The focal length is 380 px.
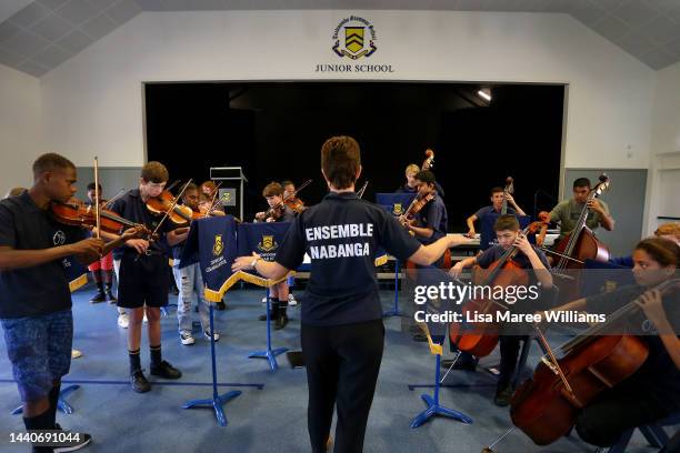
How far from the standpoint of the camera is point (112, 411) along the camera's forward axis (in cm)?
266

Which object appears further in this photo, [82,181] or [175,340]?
[82,181]

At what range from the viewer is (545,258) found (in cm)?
275

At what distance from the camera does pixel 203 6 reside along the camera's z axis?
6.36m

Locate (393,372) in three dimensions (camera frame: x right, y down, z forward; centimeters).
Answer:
(47, 128, 329)

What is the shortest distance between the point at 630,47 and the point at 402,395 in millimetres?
7081

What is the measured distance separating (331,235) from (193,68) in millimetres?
6316

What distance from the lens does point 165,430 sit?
246cm

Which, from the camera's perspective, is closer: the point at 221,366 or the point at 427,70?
the point at 221,366

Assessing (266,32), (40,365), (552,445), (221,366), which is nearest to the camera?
(40,365)

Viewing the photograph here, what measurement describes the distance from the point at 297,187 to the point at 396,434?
17.7 feet

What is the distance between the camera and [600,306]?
215cm

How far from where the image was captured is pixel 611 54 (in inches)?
256

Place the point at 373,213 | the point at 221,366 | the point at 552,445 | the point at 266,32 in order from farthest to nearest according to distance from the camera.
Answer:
the point at 266,32, the point at 221,366, the point at 552,445, the point at 373,213

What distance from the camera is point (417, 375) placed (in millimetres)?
3227

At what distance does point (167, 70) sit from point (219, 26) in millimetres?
1194

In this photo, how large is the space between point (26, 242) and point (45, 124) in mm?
6413

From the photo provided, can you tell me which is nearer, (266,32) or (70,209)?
(70,209)

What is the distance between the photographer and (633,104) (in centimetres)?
660

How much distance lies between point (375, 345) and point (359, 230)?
46 centimetres

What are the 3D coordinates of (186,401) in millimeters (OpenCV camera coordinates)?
(-1148, 1305, 2803)

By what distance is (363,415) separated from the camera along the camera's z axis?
5.00 feet

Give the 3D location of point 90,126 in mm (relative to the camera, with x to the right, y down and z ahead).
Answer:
(-4440, -1790, 6688)
